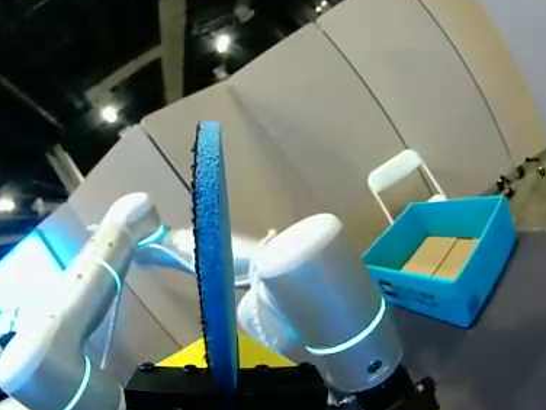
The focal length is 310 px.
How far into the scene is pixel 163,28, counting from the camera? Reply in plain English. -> The distance from the camera to pixel 163,28 is 4.29 metres.
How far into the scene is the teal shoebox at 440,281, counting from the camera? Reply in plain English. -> The distance from the camera to the teal shoebox at 440,281 is 0.55 metres.
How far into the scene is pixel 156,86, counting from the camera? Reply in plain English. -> The distance from the camera to pixel 156,86 is 5.42 metres.
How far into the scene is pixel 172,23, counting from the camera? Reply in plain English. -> The distance from the camera to pixel 172,23 is 4.34 metres.
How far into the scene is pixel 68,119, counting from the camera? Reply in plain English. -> The distance from the camera to pixel 68,119 is 4.57 metres.
